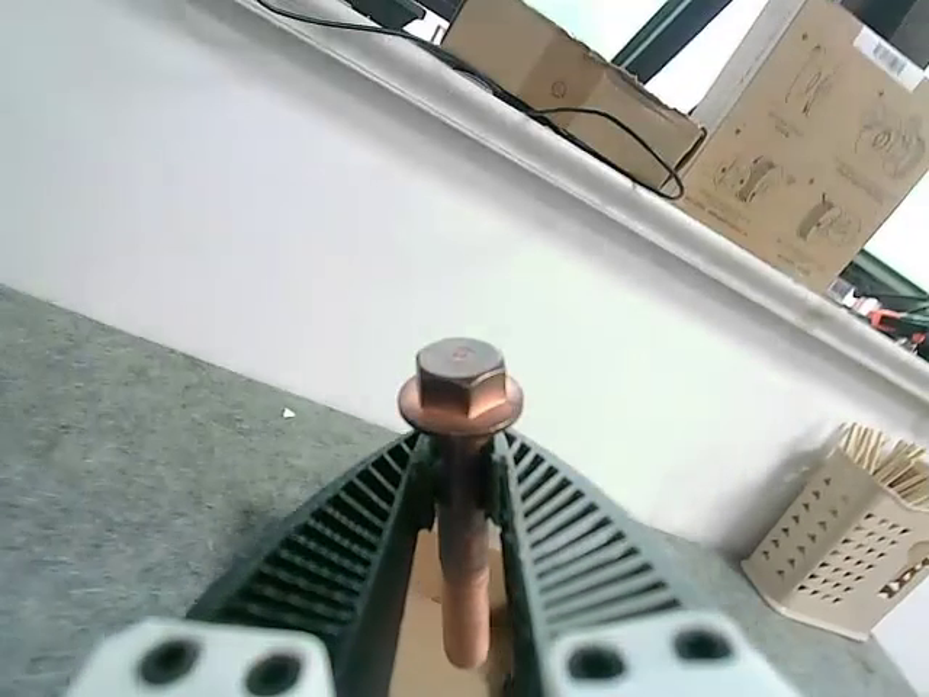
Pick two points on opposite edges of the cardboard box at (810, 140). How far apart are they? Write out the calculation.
Real size ≈ 17.4 cm
Endpoints: (720, 79), (899, 202)
Size in the image = √((899 − 720)² + (202 − 79)²) = 217 px
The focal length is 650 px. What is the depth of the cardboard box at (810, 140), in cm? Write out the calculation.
Depth = focal length × real size / size in the image = 650 × 17.4 / 217 = 52.1 cm
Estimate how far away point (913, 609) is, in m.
0.738
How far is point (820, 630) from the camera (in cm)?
64.7
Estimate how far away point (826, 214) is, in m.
0.517
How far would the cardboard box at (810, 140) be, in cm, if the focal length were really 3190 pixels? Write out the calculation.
Depth = focal length × real size / size in the image = 3190 × 17.4 / 217 = 255.8 cm
